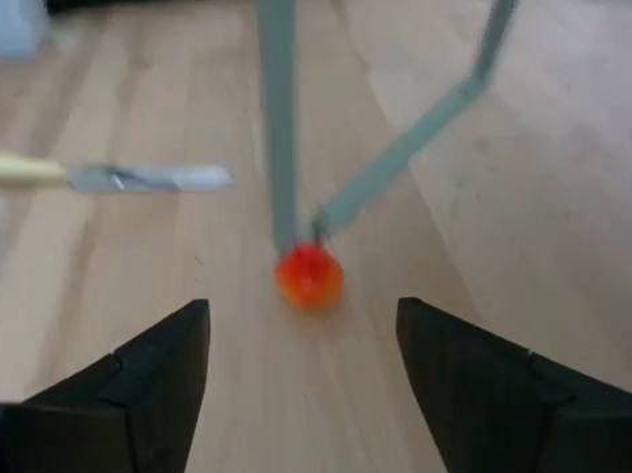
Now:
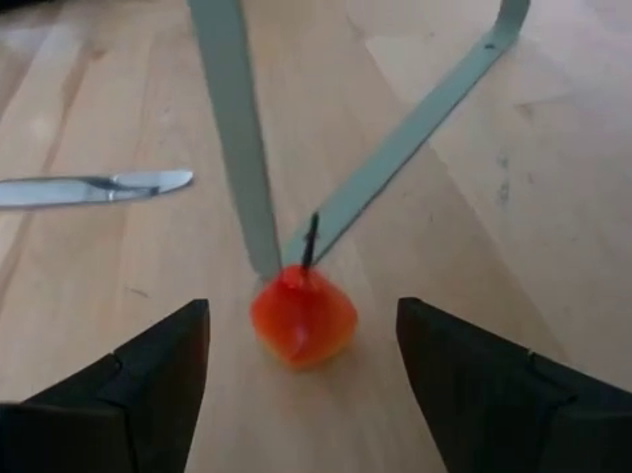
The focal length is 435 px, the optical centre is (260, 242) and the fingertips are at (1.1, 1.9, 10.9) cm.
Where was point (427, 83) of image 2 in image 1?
[413, 115]
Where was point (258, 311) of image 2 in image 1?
[279, 272]
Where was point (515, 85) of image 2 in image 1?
[478, 126]
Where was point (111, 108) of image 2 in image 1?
[161, 114]
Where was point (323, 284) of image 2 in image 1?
[326, 256]
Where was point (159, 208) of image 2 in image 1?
[205, 198]
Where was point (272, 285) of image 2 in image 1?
[289, 255]
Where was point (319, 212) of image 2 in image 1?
[325, 206]
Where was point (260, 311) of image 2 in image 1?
[281, 272]
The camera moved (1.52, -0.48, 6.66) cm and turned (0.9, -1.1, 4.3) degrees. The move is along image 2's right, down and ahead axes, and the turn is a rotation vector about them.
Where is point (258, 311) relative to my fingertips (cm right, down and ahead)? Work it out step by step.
In image 1: (279, 272)
Lens distortion: small
Corrected for the turn = (279, 272) rotated by (-0.9, 1.1, -4.3) degrees = (290, 277)
Shift in y = 277 - 311 = -34 px
Pixels from centre = 277 - 242 = 35 px
Depth = (focal length × move down - pixels from centre × move ahead) / shift = (435 × (-0.48) - 35 × 6.66) / (-34) = (-208.8 - 233.1) / (-34) = -441.9 / (-34) = 13.0 cm
Right of the camera = (x - centre x) × depth / focal length = (258 - 260) × 13.0 / 435 = -0.1 cm
Down from the camera = (y - centre y) × depth / focal length = (311 - 242) × 13.0 / 435 = 2.1 cm
From the fingertips = (right, down, depth) - fingertips = (-0.1, 2.1, 13.0) - (1.1, 1.9, 10.9) = (-1.2, 0.2, 2.1) cm
Between the fingers? no
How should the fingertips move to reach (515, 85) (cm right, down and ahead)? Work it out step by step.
In image 1: (478, 126)
Lens distortion: small
Corrected for the turn = (478, 126) rotated by (-0.9, 1.1, -4.3) degrees = (478, 116)
Shift in x = 478 - 515 = -37 px
Pixels from centre = 478 - 260 = 218 px
Depth = (focal length × move right - pixels from centre × move ahead) / shift = (435 × 1.52 - 218 × 6.66) / (-37) = (661.2 - 1451.88) / (-37) = -790.68 / (-37) = 21.4 cm
Right of the camera = (x - centre x) × depth / focal length = (515 - 260) × 21.4 / 435 = 12.5 cm
Down from the camera = (y - centre y) × depth / focal length = (85 - 242) × 21.4 / 435 = -7.7 cm
From the fingertips = (right, down, depth) - fingertips = (12.5, -7.7, 21.4) - (1.1, 1.9, 10.9) = (11.4, -9.6, 10.5) cm
Between the fingers? no
